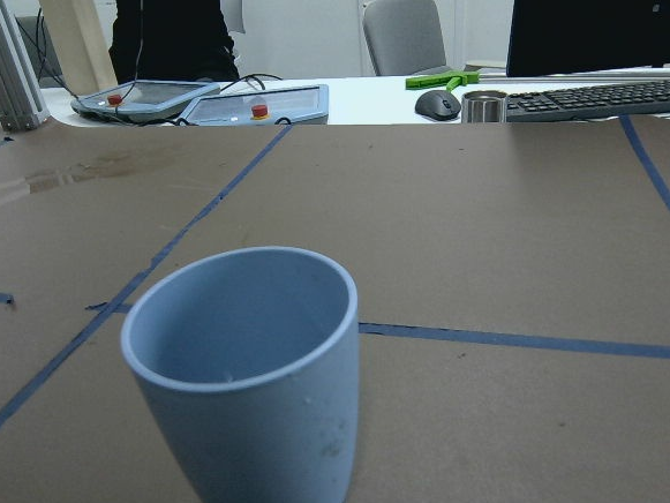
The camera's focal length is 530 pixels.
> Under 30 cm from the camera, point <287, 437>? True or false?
true
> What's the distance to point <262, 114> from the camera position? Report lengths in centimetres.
Somewhere near 98.3 cm.
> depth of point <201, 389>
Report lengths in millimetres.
About 147 mm from the camera.
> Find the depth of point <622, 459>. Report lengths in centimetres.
Roughly 23.6 cm from the viewpoint.
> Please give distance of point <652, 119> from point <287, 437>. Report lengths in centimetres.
Estimated: 61.4 cm.
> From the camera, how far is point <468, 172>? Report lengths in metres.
0.525 m or so.
